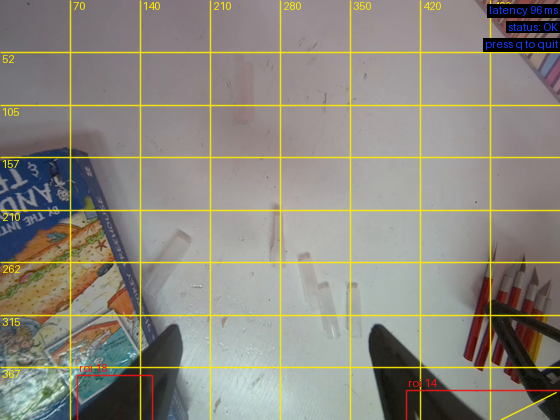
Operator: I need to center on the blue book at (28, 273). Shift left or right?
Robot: left
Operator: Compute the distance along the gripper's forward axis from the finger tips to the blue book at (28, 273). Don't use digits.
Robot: four centimetres
